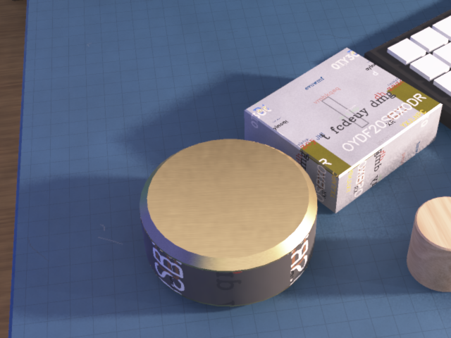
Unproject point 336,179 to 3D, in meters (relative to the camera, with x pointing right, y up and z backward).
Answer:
(0.055, -0.005, -0.416)

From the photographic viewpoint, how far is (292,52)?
530mm

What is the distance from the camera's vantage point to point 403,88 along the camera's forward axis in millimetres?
460

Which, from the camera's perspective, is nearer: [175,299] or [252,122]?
[175,299]

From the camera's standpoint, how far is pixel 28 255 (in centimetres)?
42.0

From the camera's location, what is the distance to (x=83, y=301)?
15.71 inches

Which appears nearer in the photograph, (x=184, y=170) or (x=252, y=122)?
(x=184, y=170)

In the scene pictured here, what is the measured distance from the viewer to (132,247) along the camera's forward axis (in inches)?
16.60

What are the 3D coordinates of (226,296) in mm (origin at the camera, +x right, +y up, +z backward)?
(0, -59, -384)

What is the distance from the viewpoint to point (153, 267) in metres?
0.403

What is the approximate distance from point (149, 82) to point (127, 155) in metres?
0.064

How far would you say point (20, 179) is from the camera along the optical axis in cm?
45.8

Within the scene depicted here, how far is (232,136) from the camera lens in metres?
0.477

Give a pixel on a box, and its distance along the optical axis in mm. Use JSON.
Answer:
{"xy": [344, 124], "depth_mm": 440}

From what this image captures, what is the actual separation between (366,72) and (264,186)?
112 mm

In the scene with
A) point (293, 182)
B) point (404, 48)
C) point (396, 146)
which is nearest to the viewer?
point (293, 182)

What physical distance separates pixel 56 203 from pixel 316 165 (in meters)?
0.139

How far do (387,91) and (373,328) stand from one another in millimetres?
139
